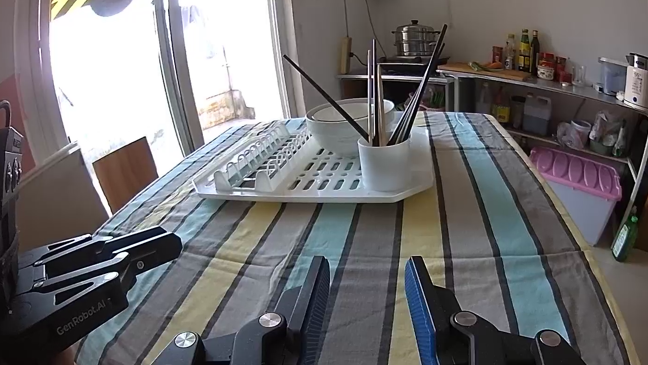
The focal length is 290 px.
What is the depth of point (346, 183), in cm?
40.5
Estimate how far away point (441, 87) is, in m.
1.40
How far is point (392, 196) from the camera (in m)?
0.34
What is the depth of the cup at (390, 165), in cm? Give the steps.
Real size ~ 6.4 cm
Endpoints: (360, 165), (410, 165)
Size in the image = 410 - 360 = 50 px
Depth = focal length * real size / size in the image = 290 * 6.4 / 50 = 37.1 cm
